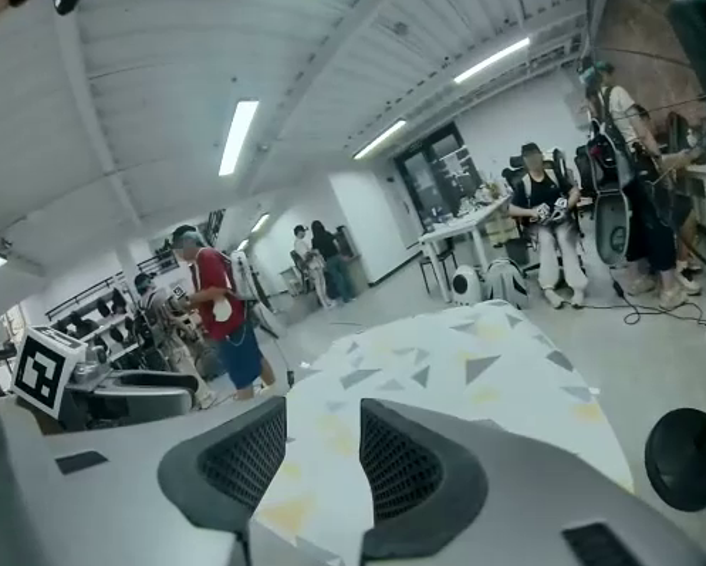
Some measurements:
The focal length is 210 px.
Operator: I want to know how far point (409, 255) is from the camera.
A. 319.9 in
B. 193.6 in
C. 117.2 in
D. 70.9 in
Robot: B
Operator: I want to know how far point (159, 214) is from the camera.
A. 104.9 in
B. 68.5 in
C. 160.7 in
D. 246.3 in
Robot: A
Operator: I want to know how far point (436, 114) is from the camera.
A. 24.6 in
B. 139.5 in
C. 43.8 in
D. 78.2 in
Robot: B
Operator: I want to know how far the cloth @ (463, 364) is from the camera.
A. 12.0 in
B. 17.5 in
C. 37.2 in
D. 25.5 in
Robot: B
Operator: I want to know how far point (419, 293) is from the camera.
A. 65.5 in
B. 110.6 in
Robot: B
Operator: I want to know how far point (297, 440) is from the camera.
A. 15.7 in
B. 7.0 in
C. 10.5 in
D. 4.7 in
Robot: A
